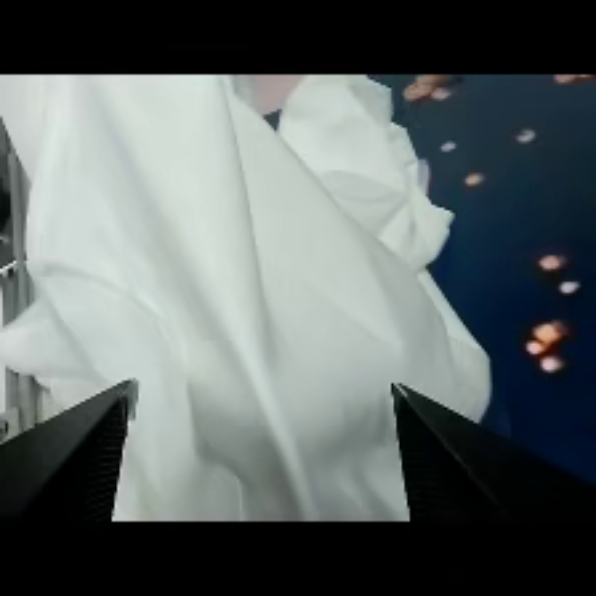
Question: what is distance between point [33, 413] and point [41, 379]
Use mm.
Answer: Roughly 34 millimetres in a straight line.

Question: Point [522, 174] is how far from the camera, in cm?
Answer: It's about 41.7 centimetres away.

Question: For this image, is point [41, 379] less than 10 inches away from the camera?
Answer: No.

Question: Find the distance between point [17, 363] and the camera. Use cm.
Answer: It's about 52.5 centimetres away.

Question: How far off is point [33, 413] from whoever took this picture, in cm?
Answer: Estimated at 49.9 centimetres.

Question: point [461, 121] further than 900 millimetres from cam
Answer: No.

